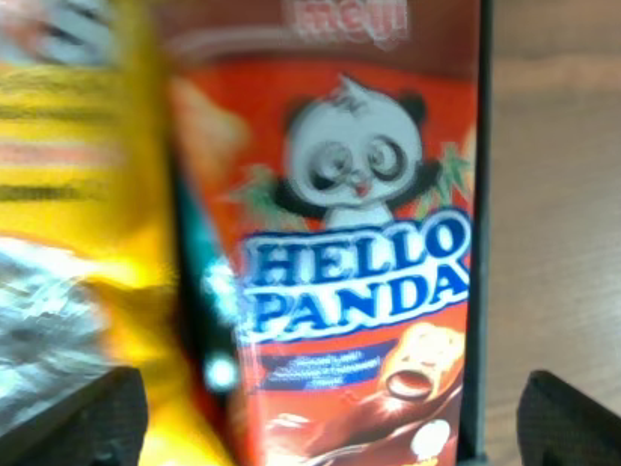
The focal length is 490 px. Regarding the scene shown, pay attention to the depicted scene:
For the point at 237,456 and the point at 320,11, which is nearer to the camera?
the point at 320,11

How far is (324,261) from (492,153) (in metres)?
0.14

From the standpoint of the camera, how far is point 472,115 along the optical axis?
4.11 inches

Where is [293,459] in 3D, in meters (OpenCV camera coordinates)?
(-0.004, 0.054, 0.118)

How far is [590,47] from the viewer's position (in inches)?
8.06

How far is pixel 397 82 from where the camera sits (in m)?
0.10

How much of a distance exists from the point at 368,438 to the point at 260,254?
5.6cm

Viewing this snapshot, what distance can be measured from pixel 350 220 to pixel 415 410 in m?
0.05

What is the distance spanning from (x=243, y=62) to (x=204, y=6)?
0.01 meters

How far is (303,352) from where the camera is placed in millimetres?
110

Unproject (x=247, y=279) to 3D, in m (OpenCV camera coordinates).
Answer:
(-0.013, 0.010, 0.104)

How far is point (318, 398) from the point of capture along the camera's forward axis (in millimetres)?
115

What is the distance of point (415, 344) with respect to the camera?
0.381 feet

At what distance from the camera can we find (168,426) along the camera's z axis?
11.5 cm

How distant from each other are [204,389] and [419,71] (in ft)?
0.28

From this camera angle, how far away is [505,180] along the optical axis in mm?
215

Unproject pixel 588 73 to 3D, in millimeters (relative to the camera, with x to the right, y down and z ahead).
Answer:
(122, -70, 208)

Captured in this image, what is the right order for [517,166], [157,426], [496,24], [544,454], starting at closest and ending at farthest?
[544,454], [157,426], [496,24], [517,166]

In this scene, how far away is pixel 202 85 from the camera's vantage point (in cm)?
9.5

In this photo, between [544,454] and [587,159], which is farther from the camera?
[587,159]

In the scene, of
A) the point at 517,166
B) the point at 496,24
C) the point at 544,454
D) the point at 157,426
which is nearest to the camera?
the point at 544,454

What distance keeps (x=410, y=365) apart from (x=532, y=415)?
0.03 metres

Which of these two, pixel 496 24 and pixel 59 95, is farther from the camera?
pixel 496 24
